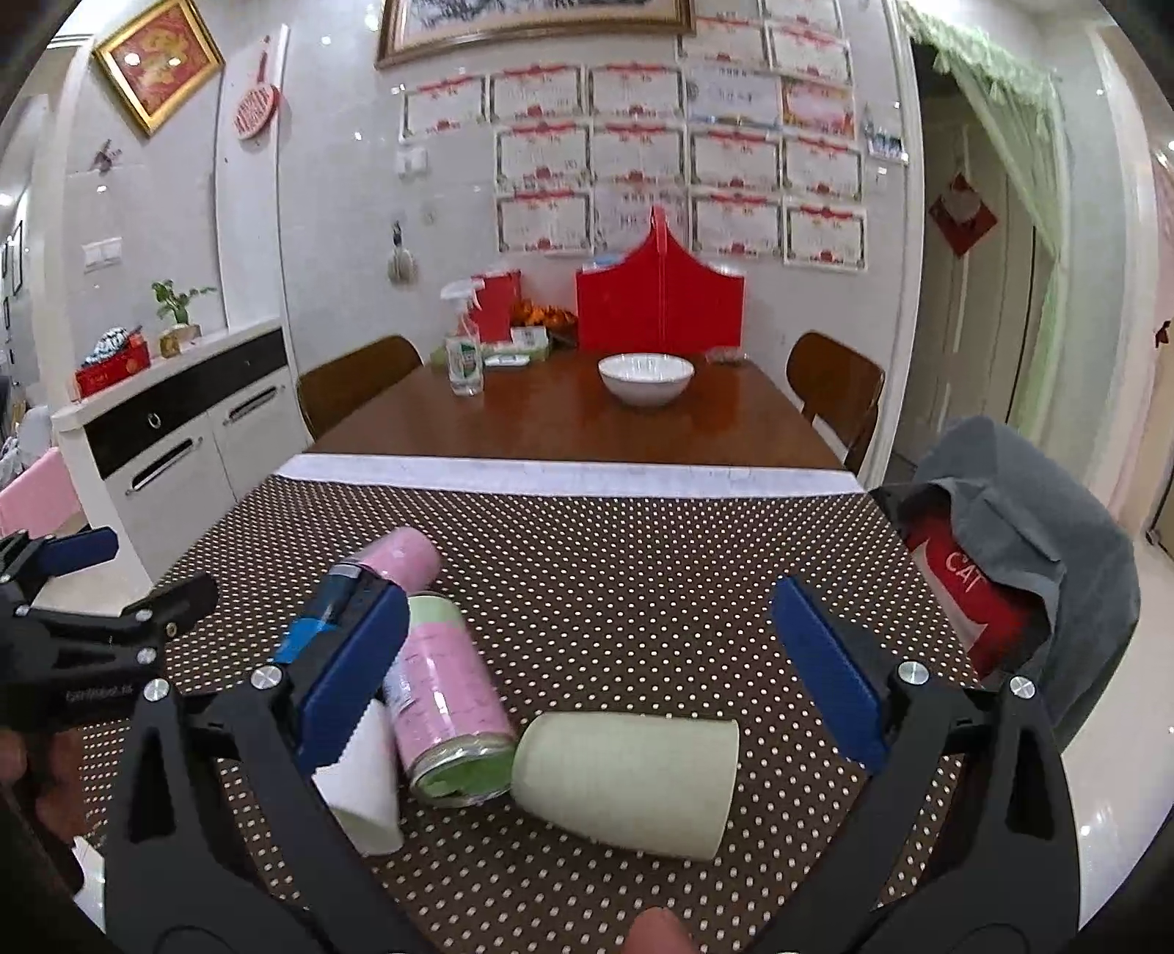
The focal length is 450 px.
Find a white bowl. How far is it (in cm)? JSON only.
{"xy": [637, 379], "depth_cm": 72.9}
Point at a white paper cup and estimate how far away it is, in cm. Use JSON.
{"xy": [642, 783], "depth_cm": 16.2}
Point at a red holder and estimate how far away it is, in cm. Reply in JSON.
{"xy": [658, 299], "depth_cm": 104.4}
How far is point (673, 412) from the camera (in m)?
0.741
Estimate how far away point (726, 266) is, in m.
1.169
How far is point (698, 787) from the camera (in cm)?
15.4
